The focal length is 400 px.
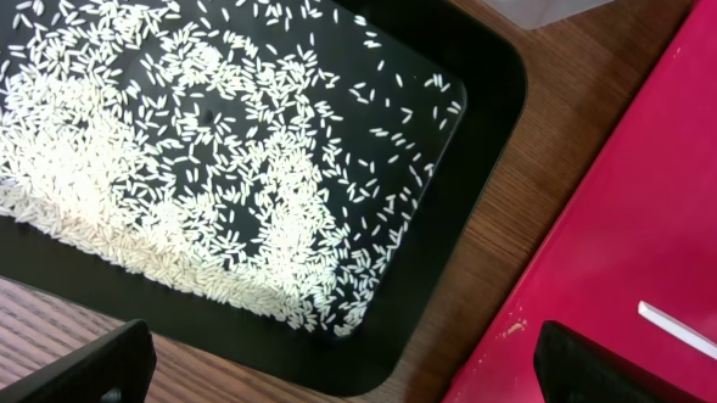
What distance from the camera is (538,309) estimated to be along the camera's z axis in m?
0.25

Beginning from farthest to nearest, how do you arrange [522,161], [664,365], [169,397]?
[664,365] > [522,161] > [169,397]

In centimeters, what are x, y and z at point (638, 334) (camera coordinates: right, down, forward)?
(19.0, 9.0, 27.1)

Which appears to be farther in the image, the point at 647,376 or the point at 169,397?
the point at 169,397

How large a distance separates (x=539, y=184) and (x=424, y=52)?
0.11 metres

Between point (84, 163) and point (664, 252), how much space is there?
350 mm

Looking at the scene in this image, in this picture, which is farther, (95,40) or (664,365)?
(664,365)

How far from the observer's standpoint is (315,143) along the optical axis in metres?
0.21

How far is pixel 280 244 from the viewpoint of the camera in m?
0.21

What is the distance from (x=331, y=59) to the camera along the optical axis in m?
0.20

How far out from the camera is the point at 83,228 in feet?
0.61

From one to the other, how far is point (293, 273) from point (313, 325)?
0.03 metres

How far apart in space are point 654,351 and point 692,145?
5.58 inches

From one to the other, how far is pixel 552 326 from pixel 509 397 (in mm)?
199

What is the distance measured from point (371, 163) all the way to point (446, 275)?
82mm

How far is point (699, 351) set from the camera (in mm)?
284

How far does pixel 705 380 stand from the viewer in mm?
290

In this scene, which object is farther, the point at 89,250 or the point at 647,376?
the point at 89,250

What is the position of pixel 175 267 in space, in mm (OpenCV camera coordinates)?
(-93, 34, 198)

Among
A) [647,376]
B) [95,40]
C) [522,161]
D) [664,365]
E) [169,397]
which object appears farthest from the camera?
[664,365]

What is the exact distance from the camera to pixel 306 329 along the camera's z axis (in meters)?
0.22

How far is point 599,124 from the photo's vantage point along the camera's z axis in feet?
0.81

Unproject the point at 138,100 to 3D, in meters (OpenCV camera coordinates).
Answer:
(-0.106, -0.049, 0.186)
